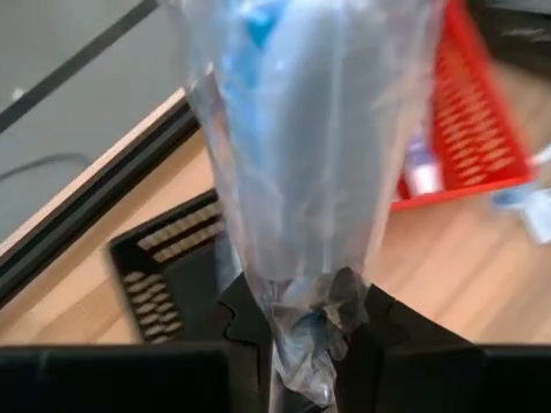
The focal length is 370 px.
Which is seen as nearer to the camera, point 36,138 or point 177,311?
point 177,311

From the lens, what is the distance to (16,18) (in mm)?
1370

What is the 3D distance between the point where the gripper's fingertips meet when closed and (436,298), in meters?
0.176

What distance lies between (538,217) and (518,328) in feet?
0.255

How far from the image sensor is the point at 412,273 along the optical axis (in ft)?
0.834

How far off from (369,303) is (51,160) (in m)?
1.349

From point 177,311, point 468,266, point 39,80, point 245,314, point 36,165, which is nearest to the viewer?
point 245,314

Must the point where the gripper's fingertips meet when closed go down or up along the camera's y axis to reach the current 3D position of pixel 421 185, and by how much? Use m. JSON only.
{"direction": "up", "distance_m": 0.034}

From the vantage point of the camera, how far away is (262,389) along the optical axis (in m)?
0.069

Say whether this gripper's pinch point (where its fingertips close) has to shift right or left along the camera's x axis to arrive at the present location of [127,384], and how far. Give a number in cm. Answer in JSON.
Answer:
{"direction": "left", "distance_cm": 2.0}

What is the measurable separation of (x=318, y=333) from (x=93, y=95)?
4.600 feet

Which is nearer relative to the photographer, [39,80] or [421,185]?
[421,185]

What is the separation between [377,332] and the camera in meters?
0.063

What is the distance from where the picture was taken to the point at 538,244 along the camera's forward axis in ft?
0.848

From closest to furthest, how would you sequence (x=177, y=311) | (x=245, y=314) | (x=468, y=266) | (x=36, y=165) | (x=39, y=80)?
(x=245, y=314) < (x=177, y=311) < (x=468, y=266) < (x=36, y=165) < (x=39, y=80)

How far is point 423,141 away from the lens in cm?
26.1

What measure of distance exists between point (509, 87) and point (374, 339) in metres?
0.313

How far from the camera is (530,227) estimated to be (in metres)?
0.261

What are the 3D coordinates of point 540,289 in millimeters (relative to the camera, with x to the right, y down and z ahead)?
(174, 55, 249)

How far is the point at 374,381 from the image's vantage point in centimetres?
6.0

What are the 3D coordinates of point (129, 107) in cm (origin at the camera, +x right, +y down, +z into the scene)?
(-49.6, -33.6, 123.9)

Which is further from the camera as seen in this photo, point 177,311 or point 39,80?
point 39,80

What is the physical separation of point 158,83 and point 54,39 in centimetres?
46.3

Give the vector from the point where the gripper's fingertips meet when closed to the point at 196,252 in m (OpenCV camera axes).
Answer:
(-0.060, 0.011, 0.141)

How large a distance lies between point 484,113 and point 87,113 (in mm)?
1283

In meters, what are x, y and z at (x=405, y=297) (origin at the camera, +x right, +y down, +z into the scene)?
(0.086, 0.061, 0.249)

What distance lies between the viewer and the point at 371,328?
0.211 feet
